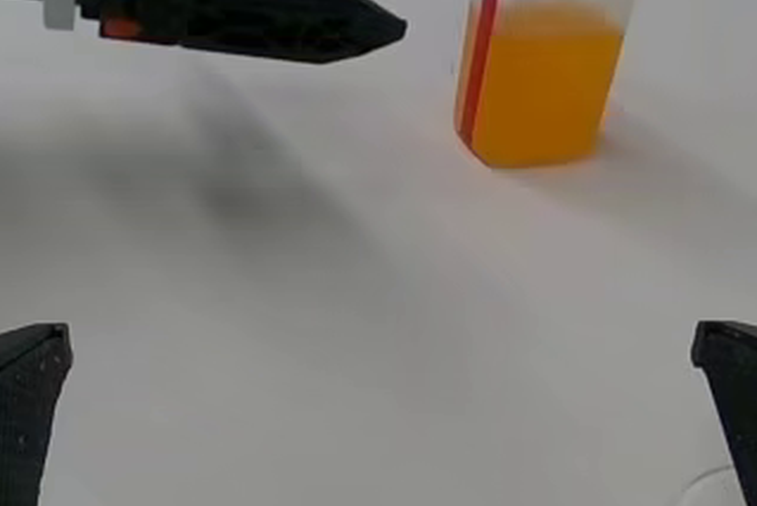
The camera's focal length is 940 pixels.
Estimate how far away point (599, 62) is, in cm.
37.9
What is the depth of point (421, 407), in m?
0.280
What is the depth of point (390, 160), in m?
0.396
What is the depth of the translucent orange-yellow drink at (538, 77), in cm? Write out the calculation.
Actual size ≈ 6.7 cm
Edge pixels: (526, 164), (549, 4)
Size in the image = √((549 - 526)² + (164 - 4)²) = 162 px
Distance from the camera = focal length · actual size / size in the image = 940 · 6.7 / 162 = 38.9 cm
